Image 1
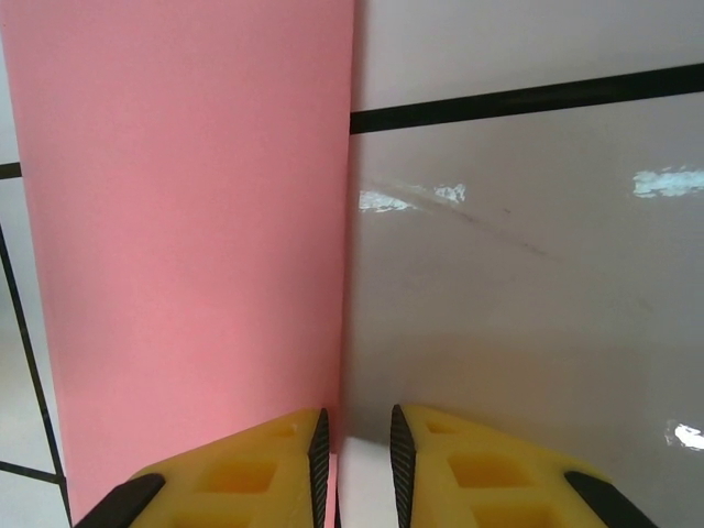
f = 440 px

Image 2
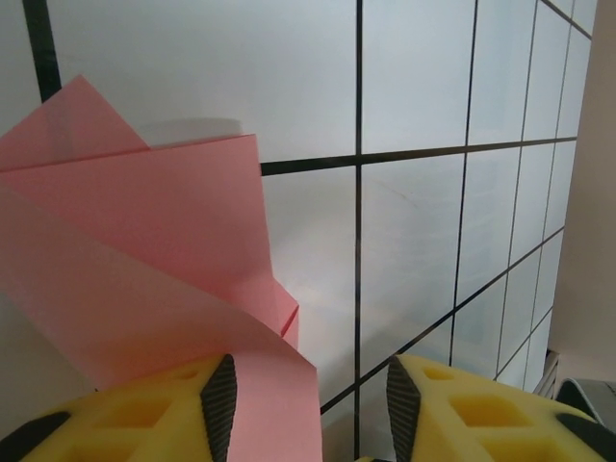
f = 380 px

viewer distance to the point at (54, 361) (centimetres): 8.3
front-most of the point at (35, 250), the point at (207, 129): point at (35, 250)
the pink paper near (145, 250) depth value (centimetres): 9.4
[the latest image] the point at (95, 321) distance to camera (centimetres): 8.4
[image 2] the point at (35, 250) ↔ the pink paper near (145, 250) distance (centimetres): 2.4
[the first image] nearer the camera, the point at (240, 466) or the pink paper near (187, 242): point at (240, 466)
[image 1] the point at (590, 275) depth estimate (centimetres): 7.3
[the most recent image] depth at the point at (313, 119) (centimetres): 12.7
